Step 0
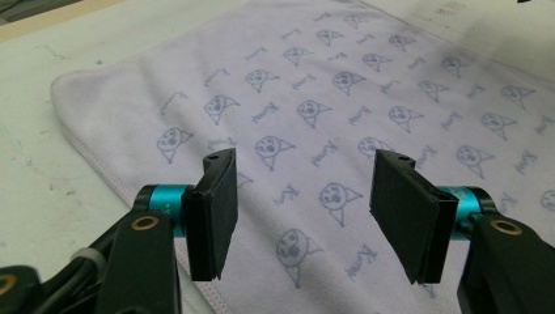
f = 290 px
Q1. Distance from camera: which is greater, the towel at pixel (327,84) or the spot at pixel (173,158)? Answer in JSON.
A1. {"answer": "towel at pixel (327,84)"}

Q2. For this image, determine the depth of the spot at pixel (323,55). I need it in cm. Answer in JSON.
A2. {"answer_cm": 29.2}

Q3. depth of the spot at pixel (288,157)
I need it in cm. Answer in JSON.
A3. {"answer_cm": 21.0}

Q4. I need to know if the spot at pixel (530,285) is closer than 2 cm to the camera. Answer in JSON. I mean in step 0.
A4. {"answer": false}

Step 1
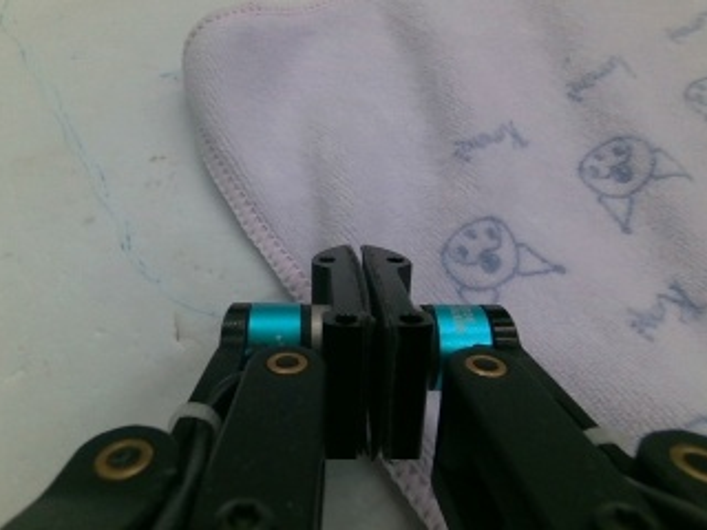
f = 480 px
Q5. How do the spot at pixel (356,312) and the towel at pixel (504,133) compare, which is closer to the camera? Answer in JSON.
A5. {"answer": "spot at pixel (356,312)"}

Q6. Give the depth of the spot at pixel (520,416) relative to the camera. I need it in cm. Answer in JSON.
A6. {"answer_cm": 6.3}

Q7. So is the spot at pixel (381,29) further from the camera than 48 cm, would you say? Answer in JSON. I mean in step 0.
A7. {"answer": false}

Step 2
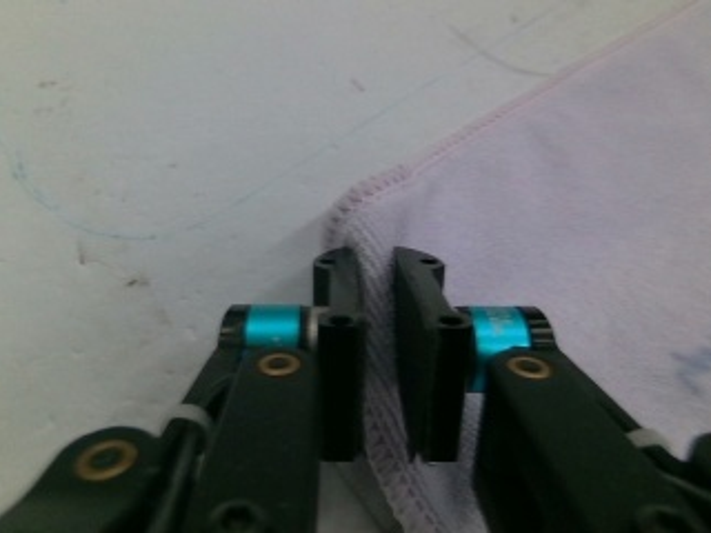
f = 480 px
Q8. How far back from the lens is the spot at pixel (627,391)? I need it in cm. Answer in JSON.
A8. {"answer_cm": 11.6}

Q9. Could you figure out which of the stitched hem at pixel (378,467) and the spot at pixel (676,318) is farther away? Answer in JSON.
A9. {"answer": "spot at pixel (676,318)"}

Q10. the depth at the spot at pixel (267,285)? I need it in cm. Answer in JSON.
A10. {"answer_cm": 11.3}

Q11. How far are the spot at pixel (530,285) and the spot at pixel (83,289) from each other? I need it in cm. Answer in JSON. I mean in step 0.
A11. {"answer_cm": 8.8}

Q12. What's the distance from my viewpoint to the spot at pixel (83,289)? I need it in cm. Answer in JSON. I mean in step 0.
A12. {"answer_cm": 5.9}

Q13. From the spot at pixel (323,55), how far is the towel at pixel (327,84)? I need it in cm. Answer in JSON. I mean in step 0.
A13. {"answer_cm": 4.6}

